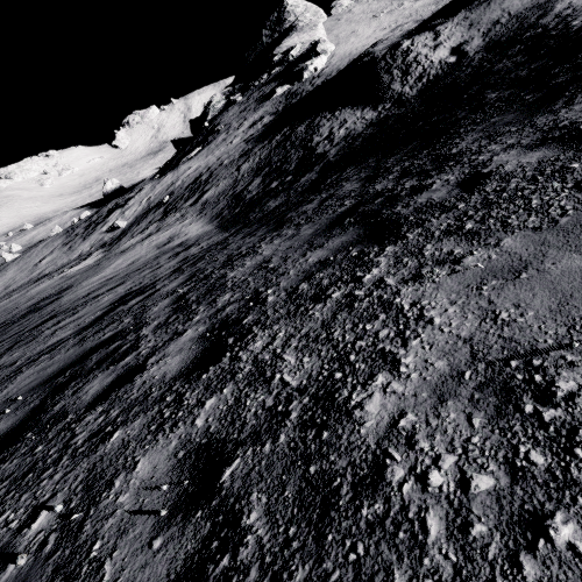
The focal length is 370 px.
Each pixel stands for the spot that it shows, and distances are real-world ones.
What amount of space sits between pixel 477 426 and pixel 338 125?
65.1ft

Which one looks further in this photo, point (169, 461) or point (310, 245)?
point (310, 245)

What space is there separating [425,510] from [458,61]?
21079 millimetres

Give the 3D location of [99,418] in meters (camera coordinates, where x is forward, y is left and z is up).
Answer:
(2.82, 1.47, -0.98)

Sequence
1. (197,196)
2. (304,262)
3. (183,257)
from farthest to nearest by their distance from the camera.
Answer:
(197,196)
(183,257)
(304,262)

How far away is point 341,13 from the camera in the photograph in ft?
205

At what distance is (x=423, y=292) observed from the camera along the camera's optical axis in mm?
2345

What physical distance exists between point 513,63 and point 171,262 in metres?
11.6

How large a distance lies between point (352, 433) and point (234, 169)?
24.3 m

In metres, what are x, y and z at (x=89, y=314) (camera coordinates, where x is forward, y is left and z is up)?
(8.54, 4.56, -0.57)

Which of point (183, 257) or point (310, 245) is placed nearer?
point (310, 245)

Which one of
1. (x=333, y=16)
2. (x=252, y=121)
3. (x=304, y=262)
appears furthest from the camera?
(x=333, y=16)

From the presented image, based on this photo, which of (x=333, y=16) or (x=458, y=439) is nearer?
(x=458, y=439)

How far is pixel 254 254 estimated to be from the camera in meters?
6.19

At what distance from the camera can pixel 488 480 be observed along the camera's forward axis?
1.10m

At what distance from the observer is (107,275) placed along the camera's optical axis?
1486 centimetres

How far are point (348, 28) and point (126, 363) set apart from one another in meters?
60.8

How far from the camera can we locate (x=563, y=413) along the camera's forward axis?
119 centimetres

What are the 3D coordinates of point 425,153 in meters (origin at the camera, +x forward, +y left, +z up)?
(7.41, -2.62, 2.64)

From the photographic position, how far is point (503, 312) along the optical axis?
1.82m

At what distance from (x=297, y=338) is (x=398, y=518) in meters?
1.51

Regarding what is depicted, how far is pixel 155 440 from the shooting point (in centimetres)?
215

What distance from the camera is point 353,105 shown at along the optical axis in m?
20.8
